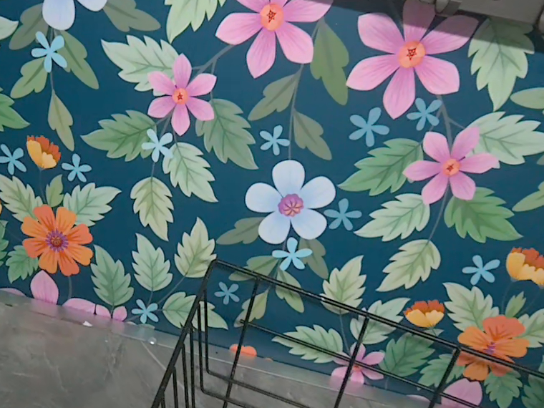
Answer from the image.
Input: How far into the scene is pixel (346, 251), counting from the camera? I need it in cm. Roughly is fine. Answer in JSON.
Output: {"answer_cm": 53}
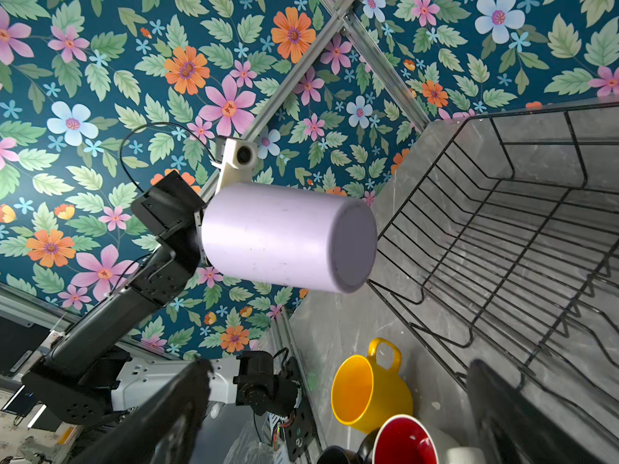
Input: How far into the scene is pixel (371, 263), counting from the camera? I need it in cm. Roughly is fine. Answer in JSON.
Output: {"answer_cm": 21}
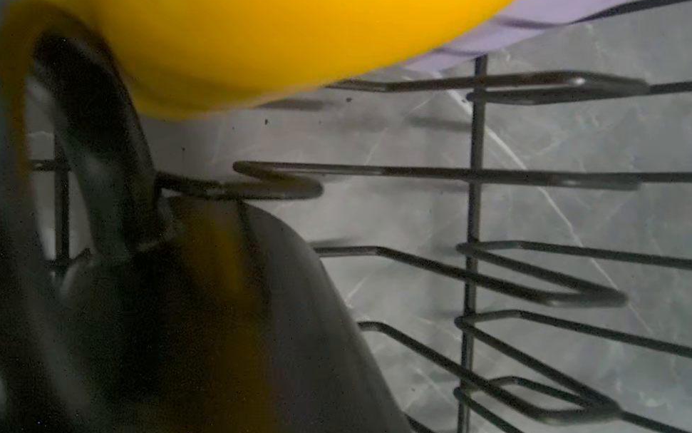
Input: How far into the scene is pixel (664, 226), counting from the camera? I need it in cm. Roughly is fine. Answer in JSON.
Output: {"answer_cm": 30}
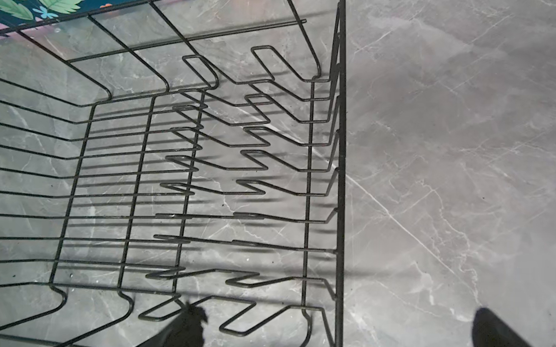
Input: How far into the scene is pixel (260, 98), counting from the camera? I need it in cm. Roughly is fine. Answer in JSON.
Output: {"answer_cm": 37}
